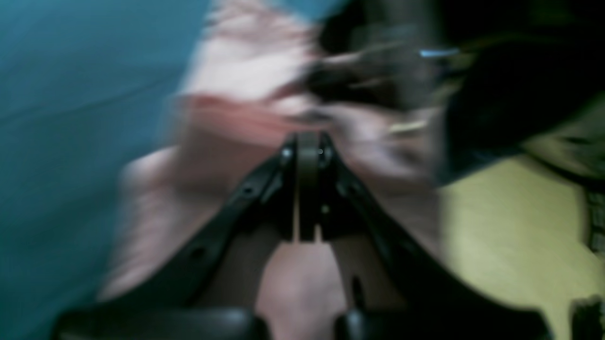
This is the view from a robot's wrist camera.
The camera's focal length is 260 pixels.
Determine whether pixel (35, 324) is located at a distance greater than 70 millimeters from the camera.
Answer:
yes
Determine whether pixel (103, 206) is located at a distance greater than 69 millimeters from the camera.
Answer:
yes
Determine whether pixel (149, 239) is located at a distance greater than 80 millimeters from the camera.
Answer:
yes
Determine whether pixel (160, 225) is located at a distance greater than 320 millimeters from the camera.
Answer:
no
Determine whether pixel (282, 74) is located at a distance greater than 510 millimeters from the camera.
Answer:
no
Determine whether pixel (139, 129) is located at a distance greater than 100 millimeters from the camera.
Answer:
yes
